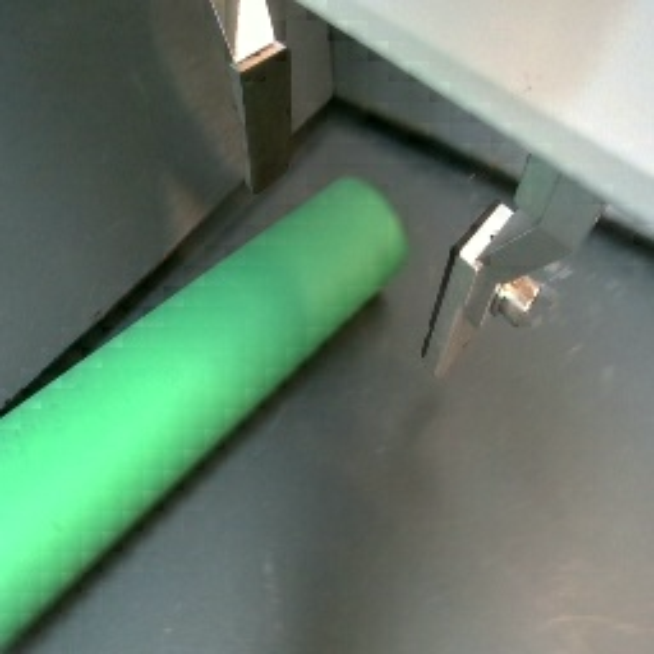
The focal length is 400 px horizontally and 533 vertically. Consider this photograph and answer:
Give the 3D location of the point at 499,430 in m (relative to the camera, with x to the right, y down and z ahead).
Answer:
(0.062, 0.026, 0.137)

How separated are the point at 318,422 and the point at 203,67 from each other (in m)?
0.130

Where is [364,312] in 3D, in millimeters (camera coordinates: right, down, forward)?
(18, -5, 162)

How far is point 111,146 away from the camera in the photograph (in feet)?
0.496

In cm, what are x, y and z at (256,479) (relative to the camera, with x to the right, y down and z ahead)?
(-2.0, 3.5, 12.6)

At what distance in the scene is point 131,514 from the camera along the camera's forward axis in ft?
0.347

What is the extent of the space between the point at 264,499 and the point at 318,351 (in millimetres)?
47

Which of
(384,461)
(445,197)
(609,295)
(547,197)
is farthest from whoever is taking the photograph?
(445,197)

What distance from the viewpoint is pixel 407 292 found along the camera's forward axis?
0.552ft

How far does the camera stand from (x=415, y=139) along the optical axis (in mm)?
221

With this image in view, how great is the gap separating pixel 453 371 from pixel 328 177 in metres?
0.102

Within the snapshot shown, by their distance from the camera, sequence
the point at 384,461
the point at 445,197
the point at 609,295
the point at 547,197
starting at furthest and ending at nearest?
the point at 445,197
the point at 609,295
the point at 384,461
the point at 547,197

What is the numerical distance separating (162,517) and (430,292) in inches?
4.69

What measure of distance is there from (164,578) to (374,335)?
93 millimetres

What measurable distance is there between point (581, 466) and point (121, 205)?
17.9cm

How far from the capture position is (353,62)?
229 mm

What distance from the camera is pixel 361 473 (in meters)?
0.128

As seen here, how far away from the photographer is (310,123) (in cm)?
23.0

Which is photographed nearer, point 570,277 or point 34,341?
point 34,341

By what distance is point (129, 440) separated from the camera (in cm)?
10.2

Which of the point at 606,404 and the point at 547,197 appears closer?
the point at 547,197

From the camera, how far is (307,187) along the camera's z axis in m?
0.201

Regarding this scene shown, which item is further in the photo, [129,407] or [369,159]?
[369,159]
